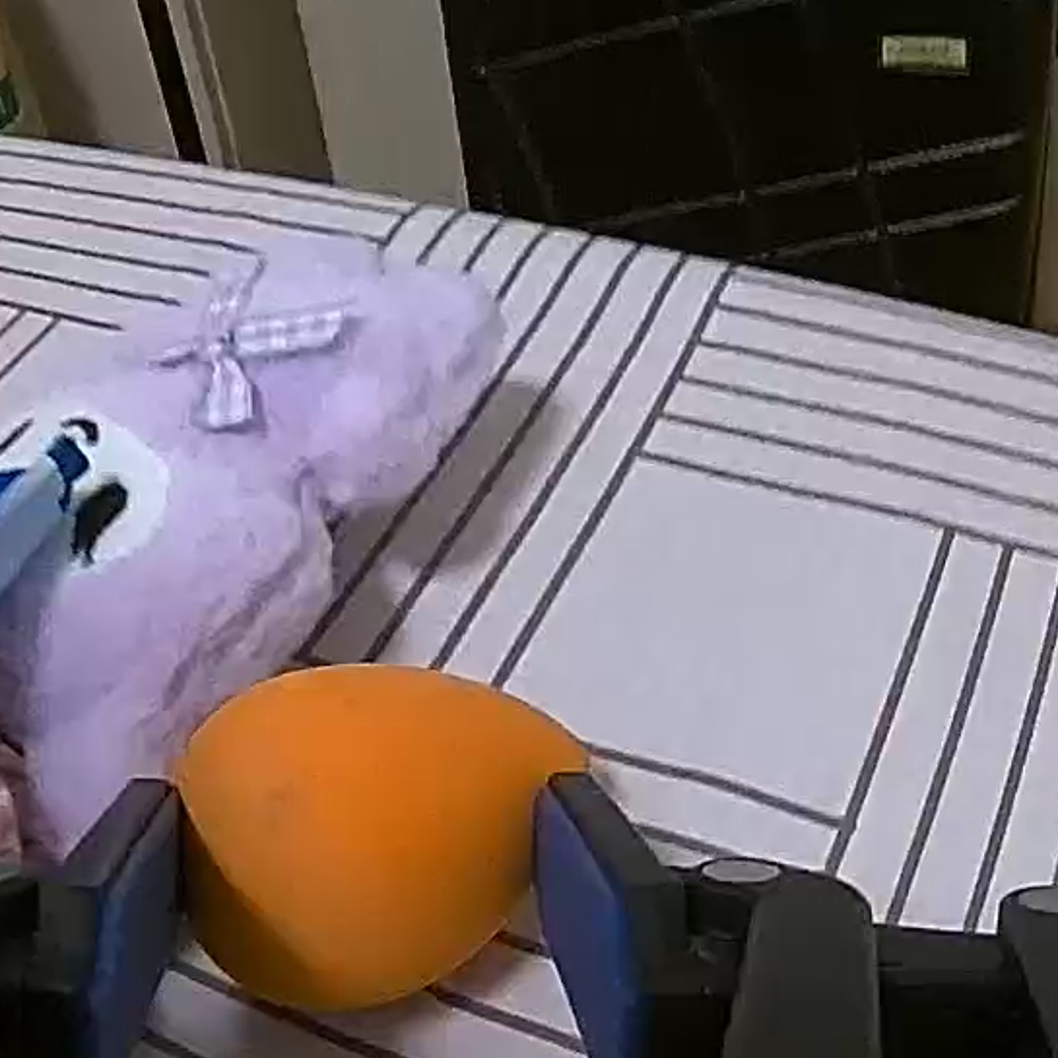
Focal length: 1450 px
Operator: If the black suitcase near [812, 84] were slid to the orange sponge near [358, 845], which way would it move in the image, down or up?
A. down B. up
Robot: A
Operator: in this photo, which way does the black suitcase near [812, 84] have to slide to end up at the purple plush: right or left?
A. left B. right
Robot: A
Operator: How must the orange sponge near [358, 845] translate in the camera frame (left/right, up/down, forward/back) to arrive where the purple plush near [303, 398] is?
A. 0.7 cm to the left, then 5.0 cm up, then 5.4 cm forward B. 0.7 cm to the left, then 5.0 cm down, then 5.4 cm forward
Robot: A
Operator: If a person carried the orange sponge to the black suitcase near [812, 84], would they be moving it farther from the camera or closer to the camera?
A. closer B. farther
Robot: B
